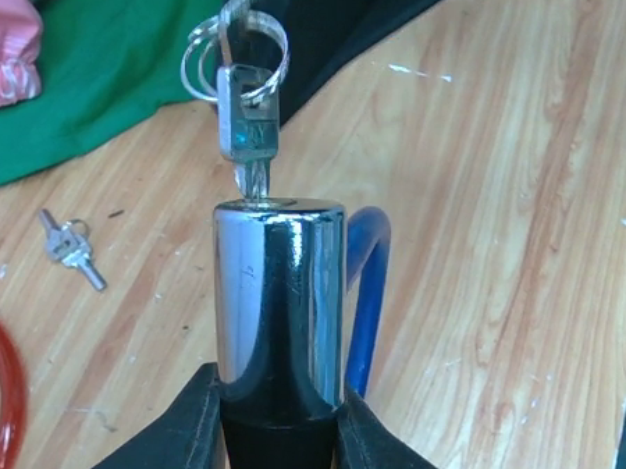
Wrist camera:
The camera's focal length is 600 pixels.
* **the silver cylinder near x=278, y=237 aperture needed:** 2.3 centimetres
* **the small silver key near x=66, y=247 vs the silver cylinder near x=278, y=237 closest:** the silver cylinder
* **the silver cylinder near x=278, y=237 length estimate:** 4.0 centimetres
